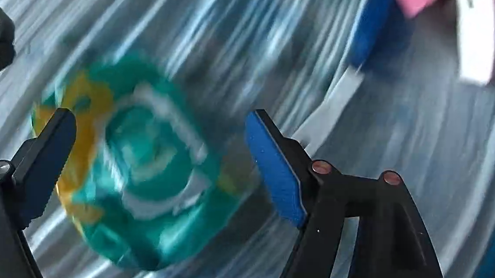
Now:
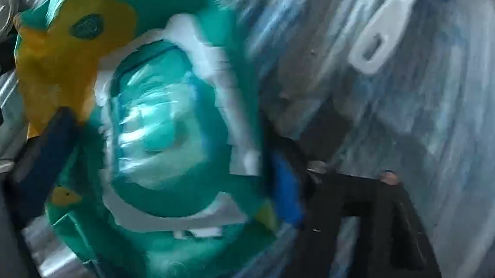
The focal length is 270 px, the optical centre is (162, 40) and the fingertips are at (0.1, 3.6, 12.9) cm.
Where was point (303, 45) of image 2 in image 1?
[241, 151]
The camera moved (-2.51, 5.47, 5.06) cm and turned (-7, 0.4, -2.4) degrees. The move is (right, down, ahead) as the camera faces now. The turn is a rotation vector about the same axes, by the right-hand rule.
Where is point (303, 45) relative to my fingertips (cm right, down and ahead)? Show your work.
Match in image 1: (241, 151)
Lens distortion: too large to triangulate
Estimated depth ≈ 13.0 cm
Right of the camera ≈ 7.6 cm
Down from the camera ≈ 0.3 cm
From the fingertips = (right, down, depth) − fingertips = (7.6, 0.3, 13.0) − (0.1, 3.6, 12.9) = (7.5, -3.3, 0.1) cm
Between the fingers? no
